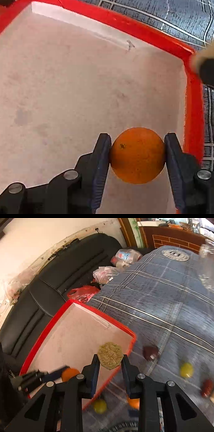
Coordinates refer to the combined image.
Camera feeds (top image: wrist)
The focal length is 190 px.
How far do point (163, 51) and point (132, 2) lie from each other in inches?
3.34

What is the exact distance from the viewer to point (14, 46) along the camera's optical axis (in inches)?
6.58

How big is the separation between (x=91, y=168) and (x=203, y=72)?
0.091 m

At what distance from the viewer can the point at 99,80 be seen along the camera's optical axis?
0.174m

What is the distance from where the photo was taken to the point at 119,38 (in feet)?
0.650

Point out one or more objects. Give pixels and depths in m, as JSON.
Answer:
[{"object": "red-rimmed tray", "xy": [194, 109], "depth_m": 0.159}]

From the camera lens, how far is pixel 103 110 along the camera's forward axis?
0.162m

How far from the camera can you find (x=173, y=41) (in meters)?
0.183

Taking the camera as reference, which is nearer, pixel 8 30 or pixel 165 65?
pixel 8 30

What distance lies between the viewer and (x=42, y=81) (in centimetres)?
16.1

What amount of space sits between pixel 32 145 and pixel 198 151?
129 mm

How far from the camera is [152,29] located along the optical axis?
181 mm

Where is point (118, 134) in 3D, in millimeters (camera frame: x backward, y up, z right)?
(-156, -22, 9)

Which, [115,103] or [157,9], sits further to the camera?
[157,9]

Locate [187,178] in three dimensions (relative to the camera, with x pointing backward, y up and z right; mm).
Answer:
(-73, -32, 34)

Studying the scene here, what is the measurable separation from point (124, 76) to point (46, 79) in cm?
7.4

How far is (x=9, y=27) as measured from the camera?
165 mm

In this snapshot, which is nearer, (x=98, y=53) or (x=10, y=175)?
(x=10, y=175)
